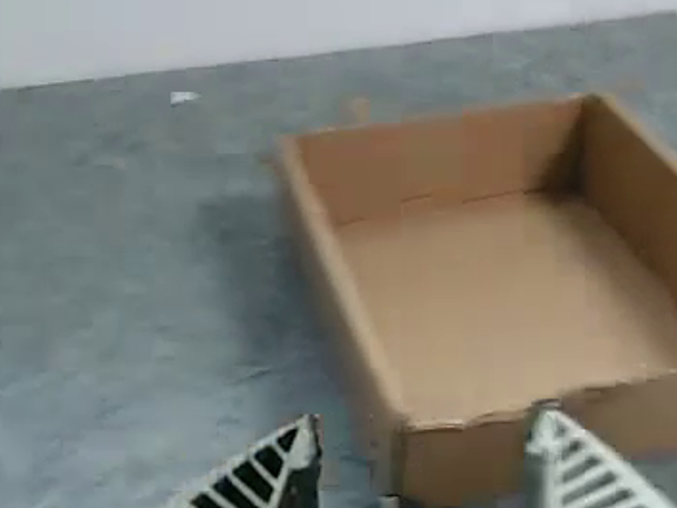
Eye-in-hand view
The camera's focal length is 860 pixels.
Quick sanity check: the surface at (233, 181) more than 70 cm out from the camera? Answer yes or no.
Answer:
no
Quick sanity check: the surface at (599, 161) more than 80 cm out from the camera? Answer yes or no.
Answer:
no
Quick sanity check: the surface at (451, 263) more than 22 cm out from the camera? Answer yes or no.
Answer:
yes
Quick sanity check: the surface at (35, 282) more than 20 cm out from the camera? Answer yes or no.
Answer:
yes
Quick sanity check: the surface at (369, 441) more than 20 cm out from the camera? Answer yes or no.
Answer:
yes
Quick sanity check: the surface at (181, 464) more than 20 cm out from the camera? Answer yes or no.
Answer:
yes
